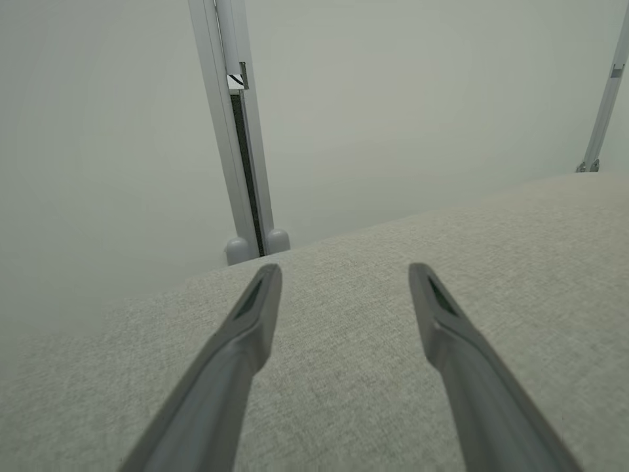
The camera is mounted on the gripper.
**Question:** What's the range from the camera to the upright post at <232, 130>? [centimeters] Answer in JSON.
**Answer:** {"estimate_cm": 50.8}

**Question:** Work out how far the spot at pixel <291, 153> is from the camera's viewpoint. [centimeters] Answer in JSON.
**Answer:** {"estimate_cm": 55.0}

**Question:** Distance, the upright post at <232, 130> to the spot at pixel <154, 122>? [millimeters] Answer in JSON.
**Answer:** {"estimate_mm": 104}

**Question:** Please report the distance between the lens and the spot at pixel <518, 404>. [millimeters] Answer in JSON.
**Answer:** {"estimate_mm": 55}

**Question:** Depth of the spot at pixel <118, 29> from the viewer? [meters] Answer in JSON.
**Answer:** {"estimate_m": 0.410}

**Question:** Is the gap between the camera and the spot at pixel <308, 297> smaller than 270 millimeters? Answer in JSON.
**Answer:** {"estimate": true}

